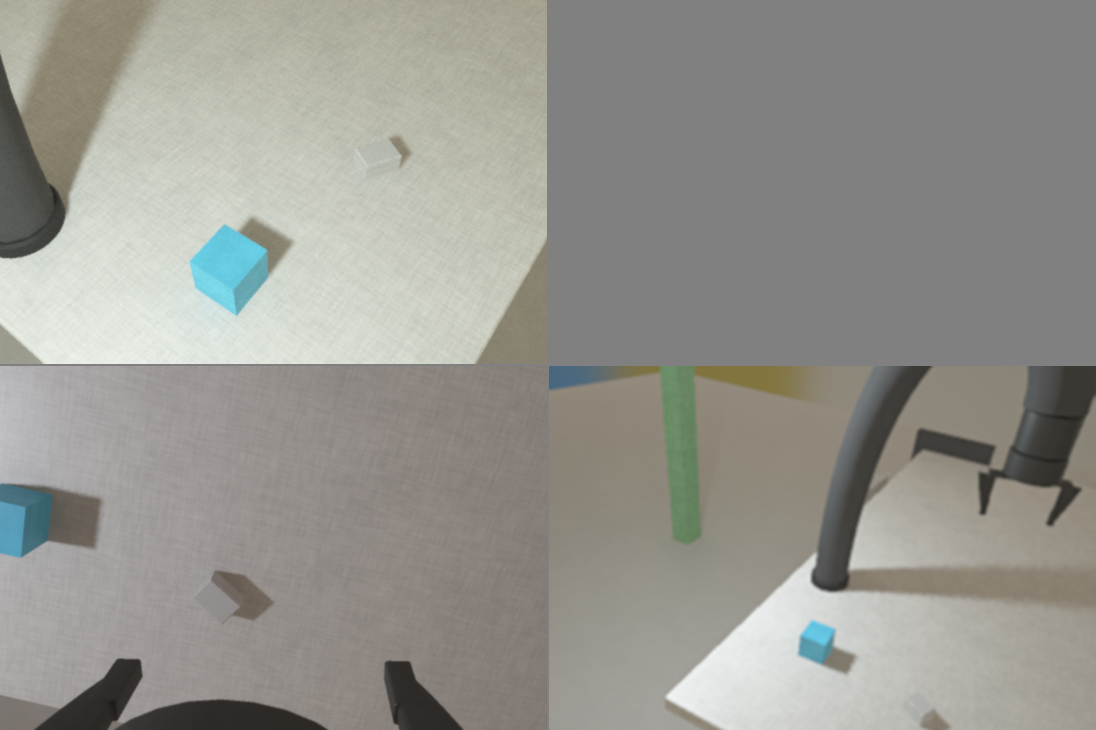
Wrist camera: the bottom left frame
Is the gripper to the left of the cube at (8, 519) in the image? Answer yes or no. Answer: No.
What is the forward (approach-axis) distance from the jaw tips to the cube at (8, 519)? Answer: Around 26.7 centimetres.
